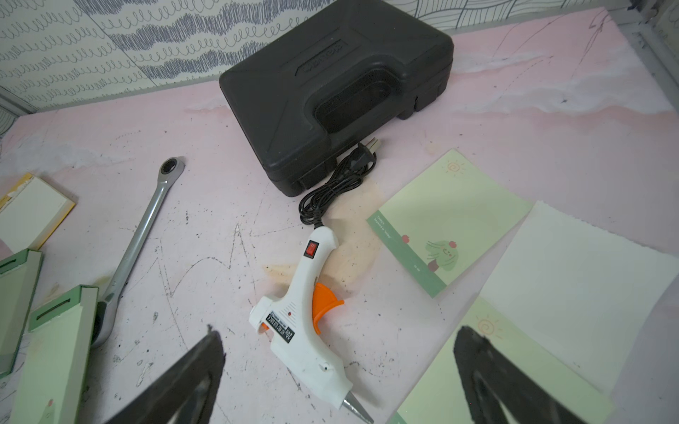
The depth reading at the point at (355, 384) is 19 cm.
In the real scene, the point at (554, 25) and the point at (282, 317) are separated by 45 cm, point to point.
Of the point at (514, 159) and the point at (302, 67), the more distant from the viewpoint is the point at (302, 67).
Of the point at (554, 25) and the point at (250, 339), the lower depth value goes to the point at (250, 339).
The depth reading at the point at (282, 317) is 20 cm.
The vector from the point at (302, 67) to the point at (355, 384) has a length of 30 cm.
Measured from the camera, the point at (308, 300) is 21 cm away.
